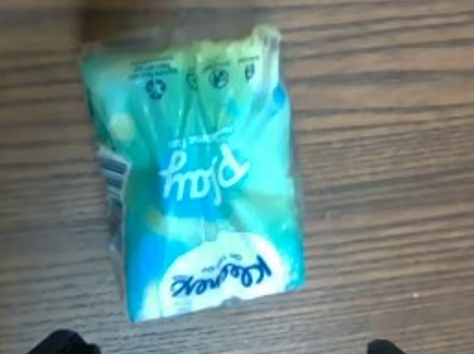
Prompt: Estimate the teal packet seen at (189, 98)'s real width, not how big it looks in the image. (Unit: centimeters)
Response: That'd be about 4.8 cm.

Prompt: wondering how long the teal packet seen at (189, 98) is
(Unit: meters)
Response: Maybe 0.070 m.

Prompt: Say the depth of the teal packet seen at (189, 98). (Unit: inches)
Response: Roughly 5.5 in from the viewpoint.

